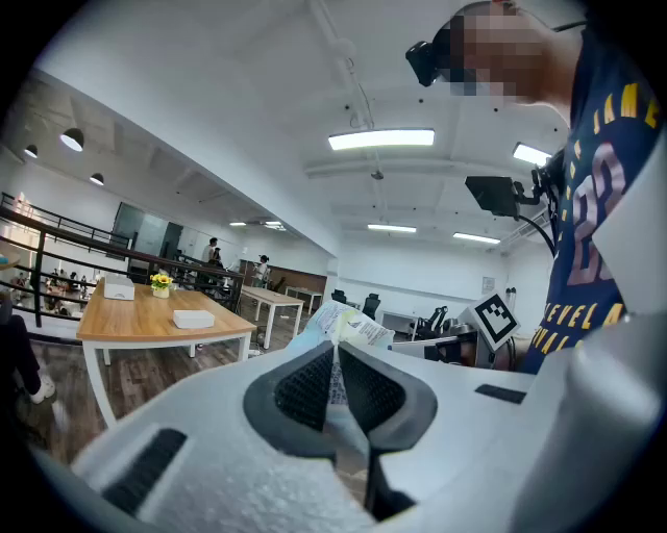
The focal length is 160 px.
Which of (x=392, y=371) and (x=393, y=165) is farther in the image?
(x=393, y=165)

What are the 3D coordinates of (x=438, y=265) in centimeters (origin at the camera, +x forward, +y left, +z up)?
(421.7, -321.7, -2.0)

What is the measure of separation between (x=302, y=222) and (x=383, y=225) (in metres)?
1.921

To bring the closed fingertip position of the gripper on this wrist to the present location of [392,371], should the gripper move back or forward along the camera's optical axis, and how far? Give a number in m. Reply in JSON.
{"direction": "back", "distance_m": 0.044}

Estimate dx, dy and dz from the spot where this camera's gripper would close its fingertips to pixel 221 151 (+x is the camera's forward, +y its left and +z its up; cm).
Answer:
(139.9, 142.8, 152.6)

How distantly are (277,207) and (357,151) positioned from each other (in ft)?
5.922

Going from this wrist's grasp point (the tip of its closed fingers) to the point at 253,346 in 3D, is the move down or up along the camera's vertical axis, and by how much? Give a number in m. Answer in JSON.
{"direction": "down", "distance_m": 1.146}

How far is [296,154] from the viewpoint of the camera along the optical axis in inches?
109.74

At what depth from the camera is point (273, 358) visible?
7.5 cm

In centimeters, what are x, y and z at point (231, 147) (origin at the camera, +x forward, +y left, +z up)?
(162.7, 136.1, 161.7)

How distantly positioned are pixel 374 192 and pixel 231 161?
295.4 centimetres

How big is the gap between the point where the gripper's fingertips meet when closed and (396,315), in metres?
4.926

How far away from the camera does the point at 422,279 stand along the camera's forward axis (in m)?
4.328

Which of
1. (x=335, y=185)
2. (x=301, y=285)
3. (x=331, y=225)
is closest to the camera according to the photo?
(x=335, y=185)

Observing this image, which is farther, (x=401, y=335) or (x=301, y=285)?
(x=301, y=285)

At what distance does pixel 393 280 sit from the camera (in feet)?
15.207

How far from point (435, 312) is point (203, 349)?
488.9 centimetres

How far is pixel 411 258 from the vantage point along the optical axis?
4546 millimetres

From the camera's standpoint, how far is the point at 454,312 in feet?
12.562

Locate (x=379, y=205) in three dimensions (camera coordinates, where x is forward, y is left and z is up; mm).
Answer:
(3849, -1254, 1561)

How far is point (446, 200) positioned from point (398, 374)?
4184 mm

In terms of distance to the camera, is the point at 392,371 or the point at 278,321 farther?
the point at 278,321

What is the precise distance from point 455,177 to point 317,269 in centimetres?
478.2

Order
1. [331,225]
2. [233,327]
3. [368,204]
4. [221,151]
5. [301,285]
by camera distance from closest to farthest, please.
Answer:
[233,327], [221,151], [368,204], [331,225], [301,285]

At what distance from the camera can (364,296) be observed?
16.082ft

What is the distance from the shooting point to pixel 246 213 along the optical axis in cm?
593.0

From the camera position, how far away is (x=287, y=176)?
2740mm
